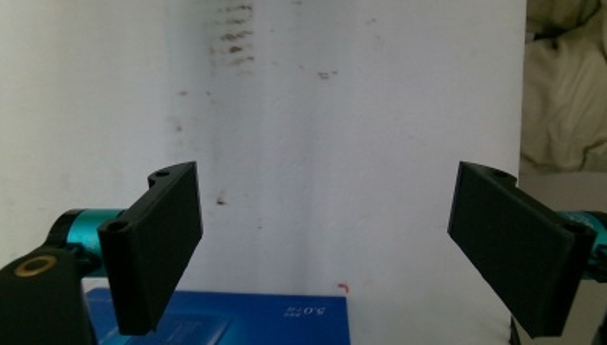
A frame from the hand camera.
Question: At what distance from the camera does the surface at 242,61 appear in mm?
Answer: 307

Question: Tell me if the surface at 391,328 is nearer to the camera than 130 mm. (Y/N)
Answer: N

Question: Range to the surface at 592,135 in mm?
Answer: 386

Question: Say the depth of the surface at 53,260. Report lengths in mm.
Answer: 63

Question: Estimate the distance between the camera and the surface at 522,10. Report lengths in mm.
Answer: 285

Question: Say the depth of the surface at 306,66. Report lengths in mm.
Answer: 303

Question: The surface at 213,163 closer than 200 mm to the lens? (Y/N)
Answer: N

